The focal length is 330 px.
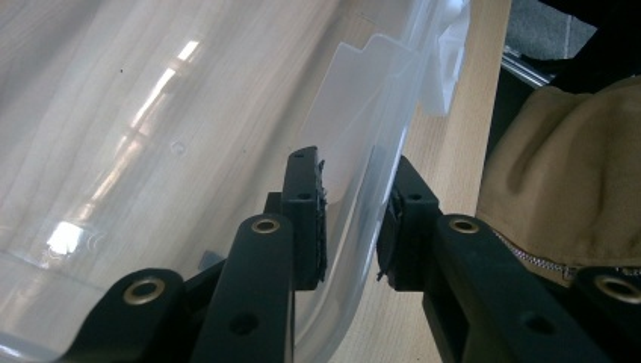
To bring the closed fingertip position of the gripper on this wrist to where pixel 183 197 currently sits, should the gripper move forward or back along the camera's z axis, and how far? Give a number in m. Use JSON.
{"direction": "forward", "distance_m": 0.052}

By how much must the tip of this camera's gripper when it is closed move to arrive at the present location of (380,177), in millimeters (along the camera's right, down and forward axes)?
(10, 4, -26)

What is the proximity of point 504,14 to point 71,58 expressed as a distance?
11.98 inches

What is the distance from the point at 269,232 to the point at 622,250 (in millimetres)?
230

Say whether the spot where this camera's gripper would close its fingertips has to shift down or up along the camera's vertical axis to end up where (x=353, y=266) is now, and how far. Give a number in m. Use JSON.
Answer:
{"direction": "down", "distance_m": 0.025}

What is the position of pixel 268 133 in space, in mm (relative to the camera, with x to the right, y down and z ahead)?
(-29, -26, 181)

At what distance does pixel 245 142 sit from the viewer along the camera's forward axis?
17.6 cm

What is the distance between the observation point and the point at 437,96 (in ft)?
0.461

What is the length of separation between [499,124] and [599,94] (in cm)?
7.9

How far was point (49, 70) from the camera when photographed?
0.163 metres

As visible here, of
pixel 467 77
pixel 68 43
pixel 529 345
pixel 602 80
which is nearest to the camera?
pixel 529 345

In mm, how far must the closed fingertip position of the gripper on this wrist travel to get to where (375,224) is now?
33

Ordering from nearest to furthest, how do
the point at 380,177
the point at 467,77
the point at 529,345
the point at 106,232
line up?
the point at 529,345 → the point at 380,177 → the point at 106,232 → the point at 467,77

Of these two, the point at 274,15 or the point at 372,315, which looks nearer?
the point at 372,315

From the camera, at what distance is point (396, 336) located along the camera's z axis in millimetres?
165

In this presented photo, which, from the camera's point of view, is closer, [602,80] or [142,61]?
[142,61]

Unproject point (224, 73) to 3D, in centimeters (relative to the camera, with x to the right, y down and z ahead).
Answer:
(-5.5, -6.2, 18.6)

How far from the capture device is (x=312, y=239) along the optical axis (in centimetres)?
8.0

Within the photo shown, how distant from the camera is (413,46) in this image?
83mm

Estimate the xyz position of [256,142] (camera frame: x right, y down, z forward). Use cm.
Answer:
(-3.5, -2.1, 17.8)

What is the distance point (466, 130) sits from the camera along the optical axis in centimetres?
21.8

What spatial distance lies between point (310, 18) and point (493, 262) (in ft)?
0.651

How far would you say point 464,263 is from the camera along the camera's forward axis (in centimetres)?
6.2

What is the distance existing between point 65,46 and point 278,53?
11.1 cm

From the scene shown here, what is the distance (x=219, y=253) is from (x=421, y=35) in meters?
0.125

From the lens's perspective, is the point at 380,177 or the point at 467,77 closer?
the point at 380,177

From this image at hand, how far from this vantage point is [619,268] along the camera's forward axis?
192mm
